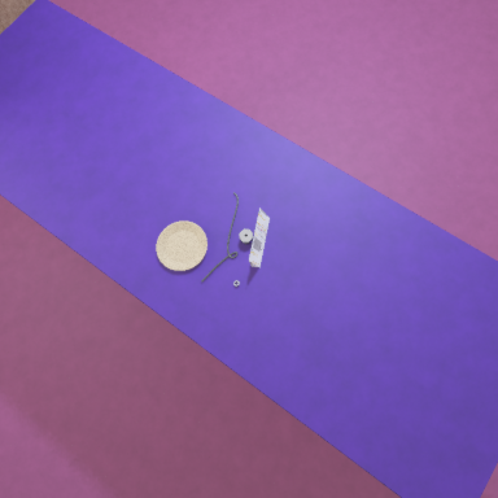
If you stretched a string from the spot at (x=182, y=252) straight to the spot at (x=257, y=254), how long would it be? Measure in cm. 20.2
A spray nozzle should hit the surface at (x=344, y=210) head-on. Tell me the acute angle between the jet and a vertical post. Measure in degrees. 0
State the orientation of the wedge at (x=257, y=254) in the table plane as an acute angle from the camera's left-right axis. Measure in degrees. 78
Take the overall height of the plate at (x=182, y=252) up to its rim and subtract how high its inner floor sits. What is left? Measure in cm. 0.8
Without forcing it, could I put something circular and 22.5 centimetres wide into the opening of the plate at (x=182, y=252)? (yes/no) no
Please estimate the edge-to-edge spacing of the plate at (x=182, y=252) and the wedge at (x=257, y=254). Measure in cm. 12.2
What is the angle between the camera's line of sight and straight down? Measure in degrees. 17
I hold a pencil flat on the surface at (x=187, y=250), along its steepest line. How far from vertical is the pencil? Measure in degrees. 90
